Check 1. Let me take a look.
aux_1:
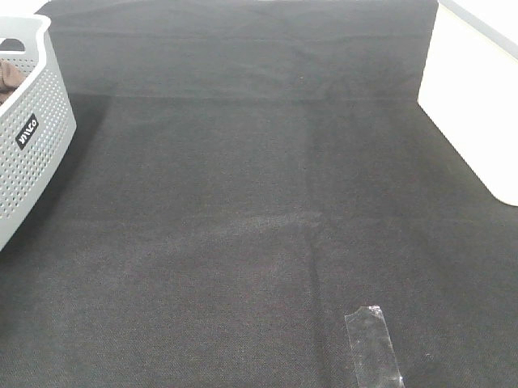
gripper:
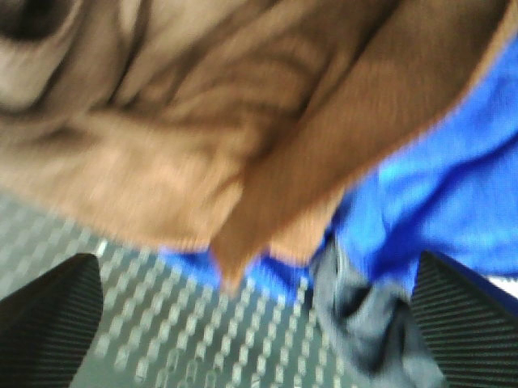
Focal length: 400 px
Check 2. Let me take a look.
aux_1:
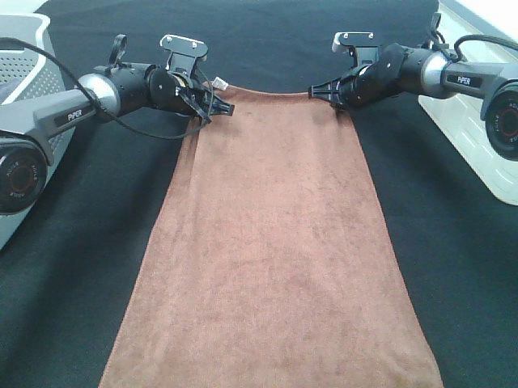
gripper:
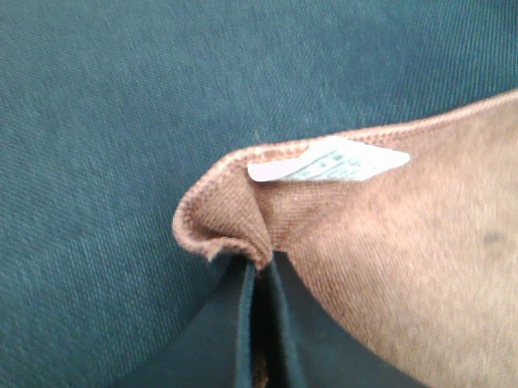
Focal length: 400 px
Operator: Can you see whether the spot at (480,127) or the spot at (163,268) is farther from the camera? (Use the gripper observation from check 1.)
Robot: spot at (163,268)
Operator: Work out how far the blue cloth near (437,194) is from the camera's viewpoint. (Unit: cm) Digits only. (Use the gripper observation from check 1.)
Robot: 17.7
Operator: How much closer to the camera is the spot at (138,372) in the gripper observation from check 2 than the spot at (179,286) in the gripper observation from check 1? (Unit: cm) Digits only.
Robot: 15.2
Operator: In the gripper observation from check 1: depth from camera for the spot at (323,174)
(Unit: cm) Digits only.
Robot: 13.4
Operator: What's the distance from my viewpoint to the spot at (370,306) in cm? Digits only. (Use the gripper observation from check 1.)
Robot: 21.5
